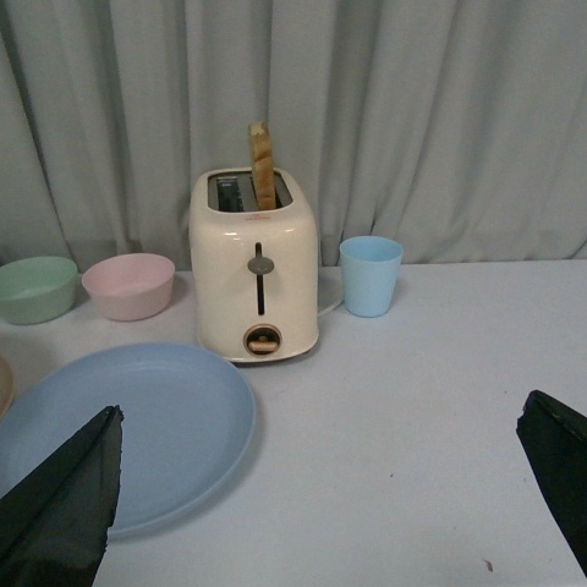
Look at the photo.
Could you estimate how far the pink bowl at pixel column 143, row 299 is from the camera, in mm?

603 mm from the camera.

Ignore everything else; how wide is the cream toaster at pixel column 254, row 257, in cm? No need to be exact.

13 cm

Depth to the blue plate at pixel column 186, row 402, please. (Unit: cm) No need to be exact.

Looks like 48 cm.

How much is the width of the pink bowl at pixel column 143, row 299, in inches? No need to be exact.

I'd put it at 4 in.

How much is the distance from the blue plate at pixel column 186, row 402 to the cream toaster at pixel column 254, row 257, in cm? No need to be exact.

It's about 16 cm.

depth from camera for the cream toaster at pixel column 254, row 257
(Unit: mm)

Maybe 462 mm.

